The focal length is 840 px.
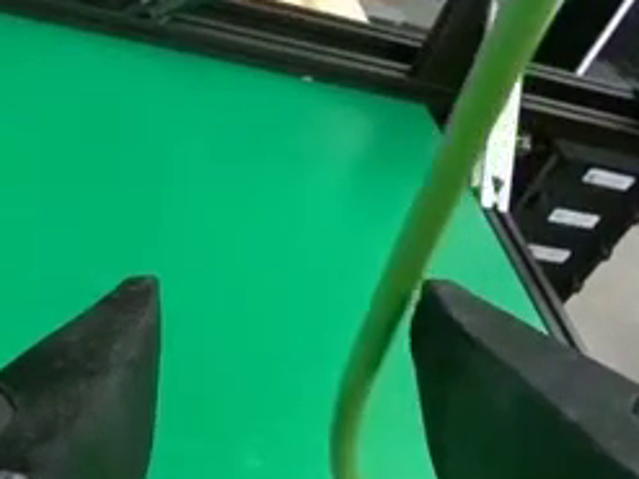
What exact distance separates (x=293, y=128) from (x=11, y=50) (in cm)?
17.5

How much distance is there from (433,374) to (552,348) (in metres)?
0.017

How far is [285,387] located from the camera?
36.6 centimetres

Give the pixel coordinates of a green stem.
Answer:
[492, 78]

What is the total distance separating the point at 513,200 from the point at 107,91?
35.8 centimetres

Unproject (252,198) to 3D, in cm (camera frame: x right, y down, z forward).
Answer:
(-3.7, -2.3, 45.1)

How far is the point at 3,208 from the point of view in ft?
1.216

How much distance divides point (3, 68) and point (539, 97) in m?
0.407

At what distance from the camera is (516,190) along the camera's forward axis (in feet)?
2.252

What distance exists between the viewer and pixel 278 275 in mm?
414

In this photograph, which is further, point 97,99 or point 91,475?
point 97,99

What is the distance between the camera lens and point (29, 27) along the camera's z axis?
1.580 ft

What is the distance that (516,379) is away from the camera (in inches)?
3.17

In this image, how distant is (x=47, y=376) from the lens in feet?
0.238

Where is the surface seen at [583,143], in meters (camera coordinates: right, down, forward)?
(0.201, -0.075, 0.673)

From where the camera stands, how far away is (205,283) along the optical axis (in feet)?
1.281

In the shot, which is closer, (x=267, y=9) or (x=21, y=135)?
(x=21, y=135)
